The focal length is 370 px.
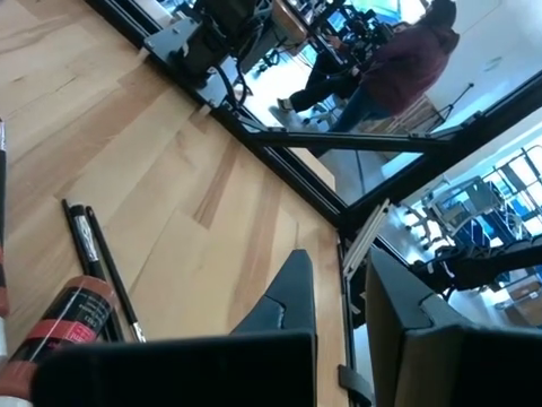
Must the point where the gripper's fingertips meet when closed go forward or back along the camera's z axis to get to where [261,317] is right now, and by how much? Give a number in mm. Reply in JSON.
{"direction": "back", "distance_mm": 42}

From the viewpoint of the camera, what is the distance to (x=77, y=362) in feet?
0.121

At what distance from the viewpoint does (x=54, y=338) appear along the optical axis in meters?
0.212

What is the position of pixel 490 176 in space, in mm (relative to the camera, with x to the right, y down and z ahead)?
(2632, -319, 4154)

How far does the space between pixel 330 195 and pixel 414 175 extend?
0.509ft

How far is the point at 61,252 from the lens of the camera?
0.278 metres

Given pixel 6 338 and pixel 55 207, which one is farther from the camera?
pixel 55 207

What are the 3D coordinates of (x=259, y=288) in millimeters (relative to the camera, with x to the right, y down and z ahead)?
(-12, 95, 411)

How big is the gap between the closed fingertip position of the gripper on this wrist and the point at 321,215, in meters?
0.539

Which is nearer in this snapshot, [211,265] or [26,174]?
[26,174]

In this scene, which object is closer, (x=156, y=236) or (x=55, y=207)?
(x=55, y=207)

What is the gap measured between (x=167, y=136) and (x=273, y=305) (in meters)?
0.414

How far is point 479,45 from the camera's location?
12.345 ft

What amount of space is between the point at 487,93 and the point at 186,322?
15.065 feet

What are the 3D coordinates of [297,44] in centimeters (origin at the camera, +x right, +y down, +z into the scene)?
(12.7, -73.6, 169.5)

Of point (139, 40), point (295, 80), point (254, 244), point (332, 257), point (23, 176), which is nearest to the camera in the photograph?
point (23, 176)

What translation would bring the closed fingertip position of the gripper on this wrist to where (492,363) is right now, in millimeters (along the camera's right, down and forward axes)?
(3, -4, -74)

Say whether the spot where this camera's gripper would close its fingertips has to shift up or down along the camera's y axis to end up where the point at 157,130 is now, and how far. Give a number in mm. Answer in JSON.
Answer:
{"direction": "up", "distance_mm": 106}

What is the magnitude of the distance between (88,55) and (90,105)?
8.5 centimetres

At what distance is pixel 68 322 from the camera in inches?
8.71

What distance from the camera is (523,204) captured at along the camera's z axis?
4.085 meters

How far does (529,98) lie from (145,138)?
1.684ft

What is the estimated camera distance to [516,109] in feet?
1.620

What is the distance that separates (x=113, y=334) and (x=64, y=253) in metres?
0.070

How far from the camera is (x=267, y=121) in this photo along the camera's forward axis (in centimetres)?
68.1

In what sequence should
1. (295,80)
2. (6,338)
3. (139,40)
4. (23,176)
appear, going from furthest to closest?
(295,80)
(139,40)
(23,176)
(6,338)

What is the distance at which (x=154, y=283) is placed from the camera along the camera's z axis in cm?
31.8
